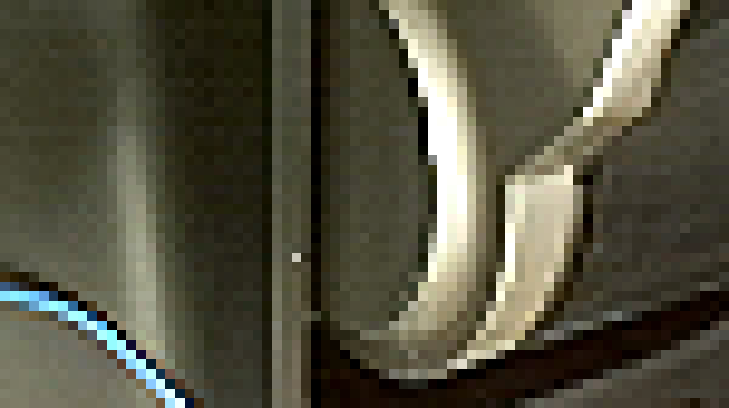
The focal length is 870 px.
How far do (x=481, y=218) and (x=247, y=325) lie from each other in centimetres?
8.5

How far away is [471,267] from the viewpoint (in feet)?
0.650

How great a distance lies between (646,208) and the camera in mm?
206

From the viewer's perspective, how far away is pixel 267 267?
23.4 centimetres

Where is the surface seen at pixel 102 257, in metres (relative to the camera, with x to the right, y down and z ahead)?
(-0.074, 0.015, 0.239)

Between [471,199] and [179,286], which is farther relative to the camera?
[179,286]

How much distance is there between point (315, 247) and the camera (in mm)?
237

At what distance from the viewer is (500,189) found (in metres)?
0.188

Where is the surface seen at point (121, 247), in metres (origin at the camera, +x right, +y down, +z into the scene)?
(-0.069, 0.013, 0.241)

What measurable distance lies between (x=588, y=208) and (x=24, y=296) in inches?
5.57

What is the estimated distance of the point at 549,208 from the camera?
0.191 metres

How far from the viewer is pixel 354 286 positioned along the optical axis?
0.227 m

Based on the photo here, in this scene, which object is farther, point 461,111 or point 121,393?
point 121,393

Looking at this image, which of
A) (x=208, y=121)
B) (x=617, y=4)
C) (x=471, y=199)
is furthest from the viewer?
(x=208, y=121)

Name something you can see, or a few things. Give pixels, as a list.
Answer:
- blue cable (14,296)

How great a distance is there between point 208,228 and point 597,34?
11.9cm

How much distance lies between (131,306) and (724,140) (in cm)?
15.7

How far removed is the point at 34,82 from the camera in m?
0.217
